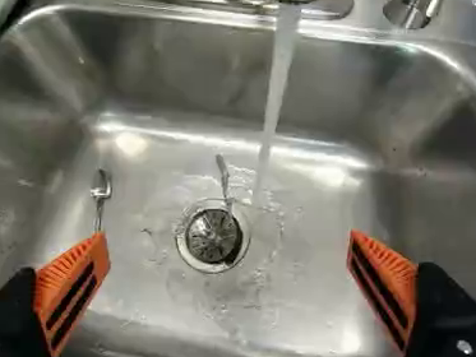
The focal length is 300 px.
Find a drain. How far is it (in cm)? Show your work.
Pixel: (212, 236)
Edges: (176, 236), (248, 236)
Span in the image = 248 - 176 = 72 px
Actual span ≈ 10.9 cm
Distance = focal length · actual span / span in the image = 300 · 10.9 / 72 = 45.4 cm
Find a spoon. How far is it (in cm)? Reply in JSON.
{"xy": [102, 182], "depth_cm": 47.7}
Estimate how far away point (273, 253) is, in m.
0.451
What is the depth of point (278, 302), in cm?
42.7
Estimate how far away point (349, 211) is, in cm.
46.0
